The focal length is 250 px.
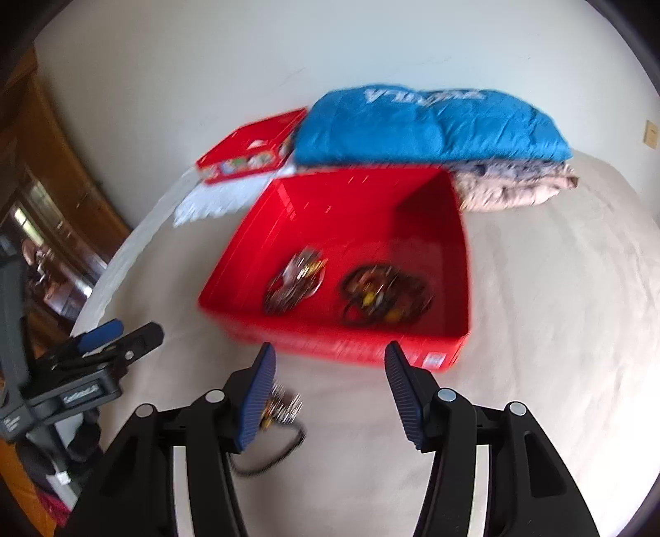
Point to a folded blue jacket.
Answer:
(429, 126)

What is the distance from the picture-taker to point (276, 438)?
0.199 metres

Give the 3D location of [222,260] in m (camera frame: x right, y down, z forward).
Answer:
(-0.121, -0.024, 0.267)

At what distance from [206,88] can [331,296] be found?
74.6 cm

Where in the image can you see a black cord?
[300, 437]

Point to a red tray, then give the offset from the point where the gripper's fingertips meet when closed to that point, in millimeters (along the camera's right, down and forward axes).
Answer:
[338, 349], offset (6, 20, 76)

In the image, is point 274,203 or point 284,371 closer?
point 284,371

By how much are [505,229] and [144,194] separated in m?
1.405

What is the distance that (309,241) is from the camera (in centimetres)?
34.8

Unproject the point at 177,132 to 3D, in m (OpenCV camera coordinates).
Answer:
(-0.543, -0.531, 0.670)

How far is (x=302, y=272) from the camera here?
0.284 meters

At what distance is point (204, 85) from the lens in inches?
20.46

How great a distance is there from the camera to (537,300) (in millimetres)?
208

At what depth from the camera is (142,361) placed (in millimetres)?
290

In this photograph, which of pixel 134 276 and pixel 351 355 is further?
pixel 134 276

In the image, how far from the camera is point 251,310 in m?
0.296

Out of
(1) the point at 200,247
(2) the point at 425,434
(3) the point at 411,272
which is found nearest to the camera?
(2) the point at 425,434

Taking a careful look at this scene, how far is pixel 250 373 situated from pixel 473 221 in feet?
1.064

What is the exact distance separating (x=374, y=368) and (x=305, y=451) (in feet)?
0.326

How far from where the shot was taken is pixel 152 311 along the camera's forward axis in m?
0.350

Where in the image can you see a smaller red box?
[248,151]
